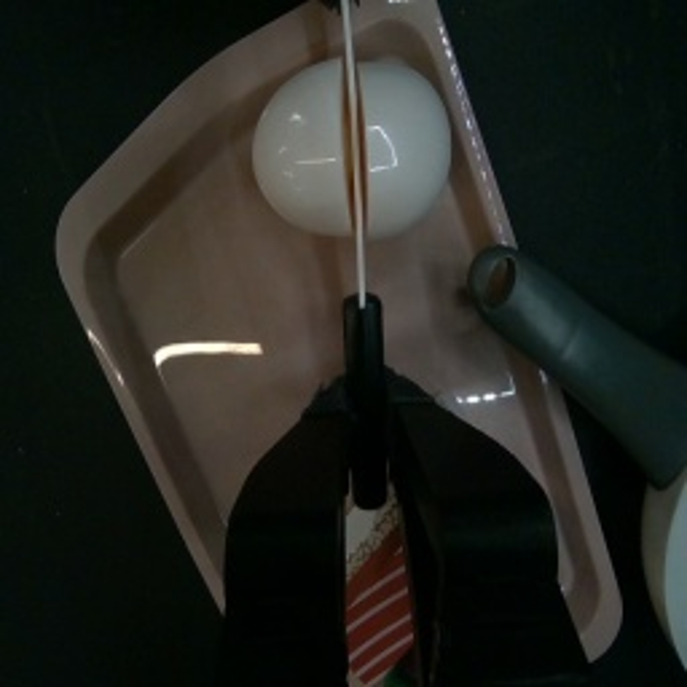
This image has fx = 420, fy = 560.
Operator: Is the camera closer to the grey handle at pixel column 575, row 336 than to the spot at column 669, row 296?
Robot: yes
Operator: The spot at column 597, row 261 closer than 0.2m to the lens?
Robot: yes
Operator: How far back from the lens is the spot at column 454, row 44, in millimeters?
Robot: 147mm
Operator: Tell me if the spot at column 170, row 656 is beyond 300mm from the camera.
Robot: no
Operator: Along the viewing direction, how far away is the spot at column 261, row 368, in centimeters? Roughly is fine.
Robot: 16cm
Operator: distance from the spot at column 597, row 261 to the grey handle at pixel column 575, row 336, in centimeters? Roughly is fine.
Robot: 4cm
